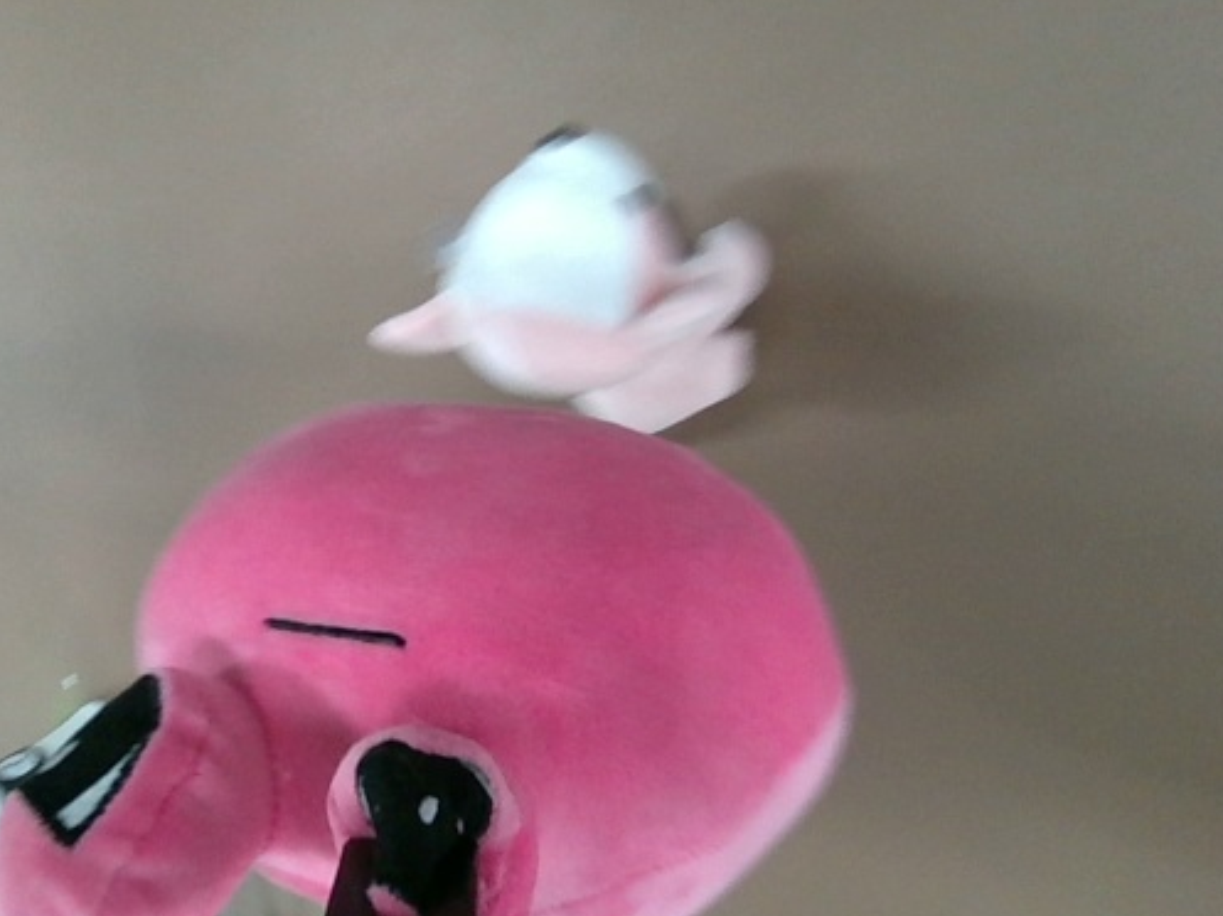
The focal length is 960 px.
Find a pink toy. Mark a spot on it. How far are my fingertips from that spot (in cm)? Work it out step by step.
Where the fingertips would meet: at (411, 890), depth ≈ 16.4 cm
Pink toy: at (542, 599), depth ≈ 18.1 cm
Ahead = object depth − fingertip depth = 18.1 − 16.4 = 1.7 cm
Right of the fingertips ≈ 2.4 cm
Down from the fingertips ≈ -4.9 cm
Distance = √(ahead² + right² + down²) = √(1.7² + 2.4² + (-4.9)²) = 5.7 cm
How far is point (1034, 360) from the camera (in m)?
0.449
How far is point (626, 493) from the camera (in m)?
0.198
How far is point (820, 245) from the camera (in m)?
0.487
